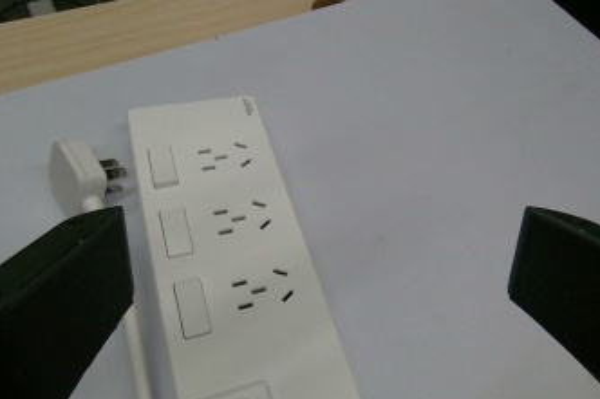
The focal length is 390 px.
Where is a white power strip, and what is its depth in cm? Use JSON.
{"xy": [261, 371], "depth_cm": 19.1}
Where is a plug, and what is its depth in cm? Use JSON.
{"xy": [82, 176], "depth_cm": 21.2}
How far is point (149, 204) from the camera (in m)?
0.223
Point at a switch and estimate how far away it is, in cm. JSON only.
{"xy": [188, 291], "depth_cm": 20.3}
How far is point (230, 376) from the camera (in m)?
0.188
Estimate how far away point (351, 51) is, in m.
0.350
